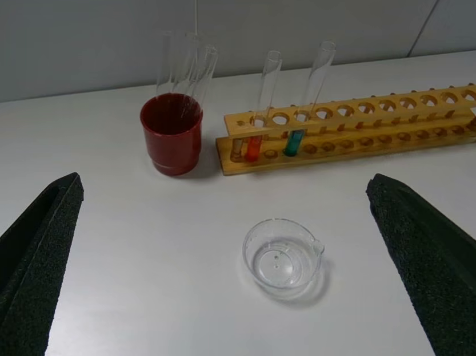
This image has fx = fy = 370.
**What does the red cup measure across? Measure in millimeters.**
73 millimetres.

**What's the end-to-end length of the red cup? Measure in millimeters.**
110 millimetres.

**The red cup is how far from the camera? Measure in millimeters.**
514 millimetres.

